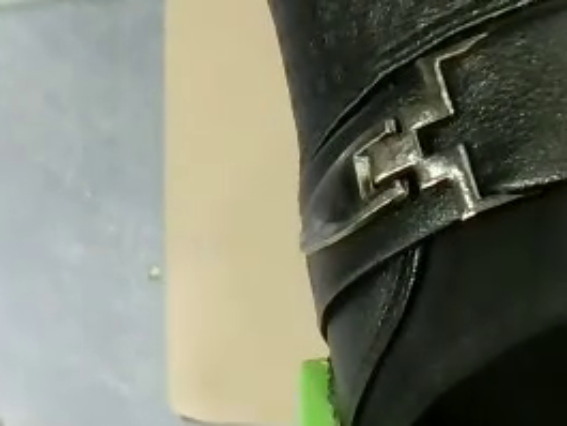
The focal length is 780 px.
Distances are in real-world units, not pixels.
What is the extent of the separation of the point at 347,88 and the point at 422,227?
0.084 ft

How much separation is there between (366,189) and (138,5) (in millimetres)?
1192

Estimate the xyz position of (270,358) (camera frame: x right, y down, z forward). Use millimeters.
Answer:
(-6, 79, 418)

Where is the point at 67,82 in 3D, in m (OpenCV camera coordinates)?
(-0.370, -0.225, 1.286)

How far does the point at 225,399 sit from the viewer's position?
16.93 inches

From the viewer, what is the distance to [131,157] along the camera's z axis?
134.2cm

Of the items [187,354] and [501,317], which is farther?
[187,354]

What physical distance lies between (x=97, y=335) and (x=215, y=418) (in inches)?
44.28

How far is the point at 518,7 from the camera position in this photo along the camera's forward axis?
0.329 feet

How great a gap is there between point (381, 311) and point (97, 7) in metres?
1.218

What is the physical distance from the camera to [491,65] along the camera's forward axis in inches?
3.99

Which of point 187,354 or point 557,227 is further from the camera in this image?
point 187,354

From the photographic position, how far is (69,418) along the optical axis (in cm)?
159.9

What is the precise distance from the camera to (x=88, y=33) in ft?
4.101

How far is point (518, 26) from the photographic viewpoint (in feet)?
0.329

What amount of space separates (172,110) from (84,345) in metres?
1.248

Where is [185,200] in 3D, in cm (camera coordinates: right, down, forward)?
(-4.8, -0.6, 38.0)

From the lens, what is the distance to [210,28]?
34.5 cm

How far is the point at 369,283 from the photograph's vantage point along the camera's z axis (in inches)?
4.45
